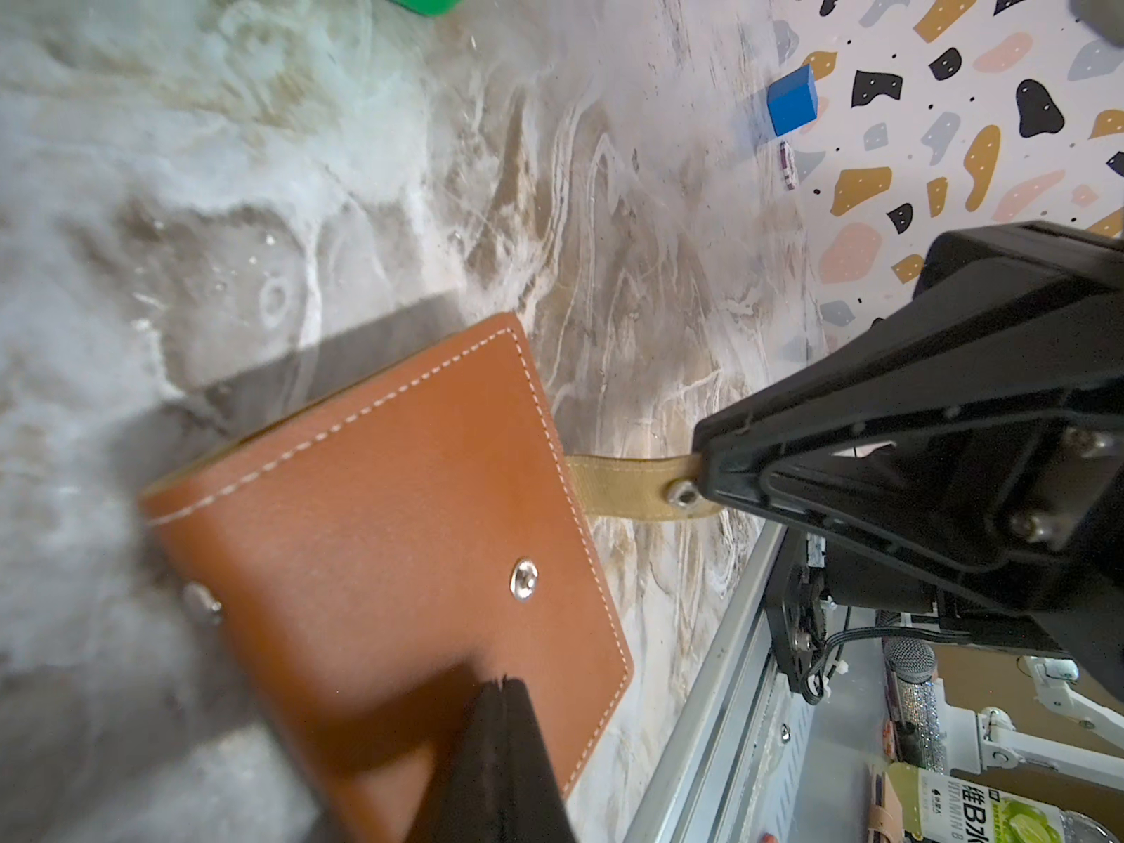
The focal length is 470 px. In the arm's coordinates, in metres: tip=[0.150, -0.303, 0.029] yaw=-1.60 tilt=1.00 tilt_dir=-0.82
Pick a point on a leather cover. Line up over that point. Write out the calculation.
Leather cover: at (355, 528)
Spot straight below the gripper: (444, 686)
Offset right in the picture ≈ -0.033 m
Offset up in the picture ≈ 0.033 m
Picture right, in the arm's axes = (cos(yaw), sin(yaw)) = (cos(-1.60), sin(-1.60)) = (-0.029, -1.000)
Picture up, in the arm's axes = (-sin(yaw), cos(yaw)) = (1.000, -0.029)
Move = offset right * picture right + offset up * picture up = -0.033 * (-0.029, -1.000) + 0.033 * (1.000, -0.029) = (0.034, 0.032) m
Target = tip + move = (0.150, -0.303) + (0.034, 0.032) = (0.184, -0.271) m
Distance to move = sqrt(0.034^2 + 0.032^2) = 0.047 m
Already lined up (within 0.02 m)? 0.047 >= 0.02, so no
